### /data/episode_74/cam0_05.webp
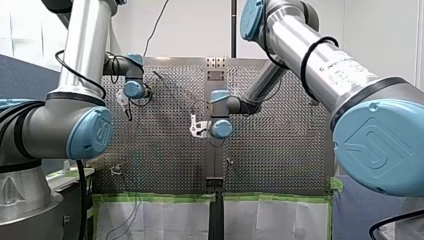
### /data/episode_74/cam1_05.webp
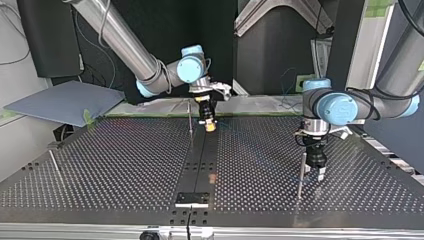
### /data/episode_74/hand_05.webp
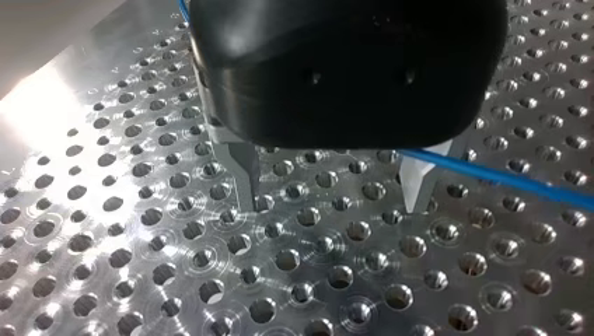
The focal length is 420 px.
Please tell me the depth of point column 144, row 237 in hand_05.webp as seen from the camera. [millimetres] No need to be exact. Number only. 168
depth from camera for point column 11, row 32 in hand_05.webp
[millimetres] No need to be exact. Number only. 289
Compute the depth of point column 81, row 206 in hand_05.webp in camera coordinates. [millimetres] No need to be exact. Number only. 182
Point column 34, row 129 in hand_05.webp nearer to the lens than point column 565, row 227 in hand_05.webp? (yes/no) no
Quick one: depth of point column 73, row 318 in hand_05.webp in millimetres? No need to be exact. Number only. 149
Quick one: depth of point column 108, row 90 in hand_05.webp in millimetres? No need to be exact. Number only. 234
